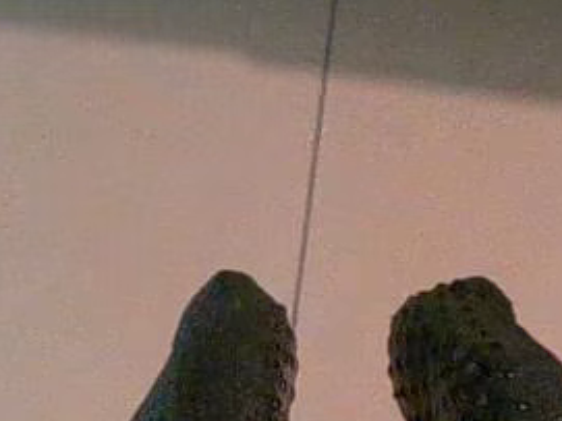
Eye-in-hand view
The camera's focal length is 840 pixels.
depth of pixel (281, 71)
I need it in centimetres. 75.2
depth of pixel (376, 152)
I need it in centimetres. 72.8
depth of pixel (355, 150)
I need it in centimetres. 72.8
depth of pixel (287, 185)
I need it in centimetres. 71.8
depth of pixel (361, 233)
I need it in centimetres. 70.4
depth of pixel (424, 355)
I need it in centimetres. 8.8
